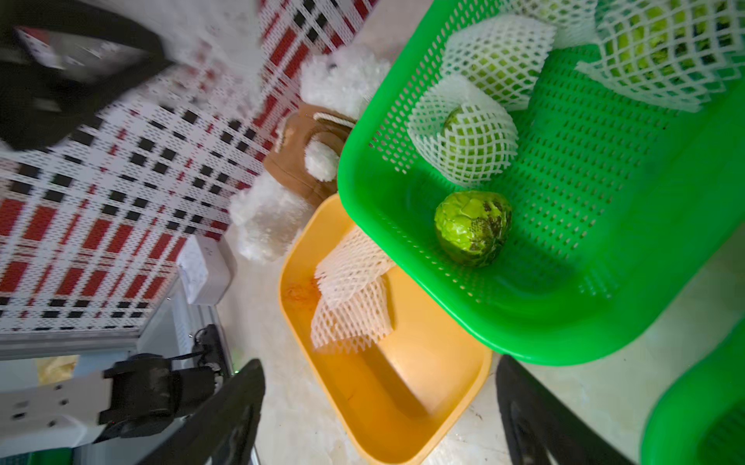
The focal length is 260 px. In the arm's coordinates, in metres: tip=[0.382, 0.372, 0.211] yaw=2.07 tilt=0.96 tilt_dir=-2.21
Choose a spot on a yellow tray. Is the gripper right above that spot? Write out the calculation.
Yellow tray: pixel (399, 390)
Where the gripper would land: (478, 354)
Gap right in the picture ≈ -0.086 m
Gap up in the picture ≈ -0.035 m
Picture right, in the arm's axes = (cos(yaw), sin(yaw)) = (cos(2.07), sin(2.07)) = (-0.479, 0.878)
Picture up, in the arm's axes = (-sin(yaw), cos(yaw)) = (-0.878, -0.479)
Move = gap right × picture right + gap up × picture up = -0.086 × (-0.479, 0.878) + (-0.035) × (-0.878, -0.479) = (0.072, -0.059) m
Goal = tip + move = (0.382, 0.372) + (0.072, -0.059) = (0.454, 0.313) m
Distance to move = √(0.072² + (-0.059)²) = 0.093 m
Lined up (within 0.02 m)? 0.093 ≥ 0.02, so no
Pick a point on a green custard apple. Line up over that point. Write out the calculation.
Green custard apple: pixel (474, 214)
Where the gripper would land: (478, 354)
Gap right in the picture ≈ 0.024 m
Gap up in the picture ≈ 0.104 m
Picture right, in the arm's axes = (cos(yaw), sin(yaw)) = (cos(2.07), sin(2.07)) = (-0.479, 0.878)
Picture up, in the arm's axes = (-sin(yaw), cos(yaw)) = (-0.878, -0.479)
Move = gap right × picture right + gap up × picture up = 0.024 × (-0.479, 0.878) + 0.104 × (-0.878, -0.479) = (-0.103, -0.029) m
Goal = tip + move = (0.382, 0.372) + (-0.103, -0.029) = (0.279, 0.343) m
Distance to move = √((-0.103)² + (-0.029)²) = 0.107 m
Lined up already (within 0.02 m)? 0.107 ≥ 0.02, so no
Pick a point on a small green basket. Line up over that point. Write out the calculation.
Small green basket: pixel (622, 185)
Where the gripper would land: (478, 354)
Gap right in the picture ≈ 0.137 m
Gap up in the picture ≈ 0.129 m
Picture right, in the arm's axes = (cos(yaw), sin(yaw)) = (cos(2.07), sin(2.07)) = (-0.479, 0.878)
Picture up, in the arm's axes = (-sin(yaw), cos(yaw)) = (-0.878, -0.479)
Move = gap right × picture right + gap up × picture up = 0.137 × (-0.479, 0.878) + 0.129 × (-0.878, -0.479) = (-0.179, 0.058) m
Goal = tip + move = (0.382, 0.372) + (-0.179, 0.058) = (0.203, 0.430) m
Distance to move = √((-0.179)² + 0.058²) = 0.188 m
Lined up already (within 0.02 m)? 0.188 ≥ 0.02, so no
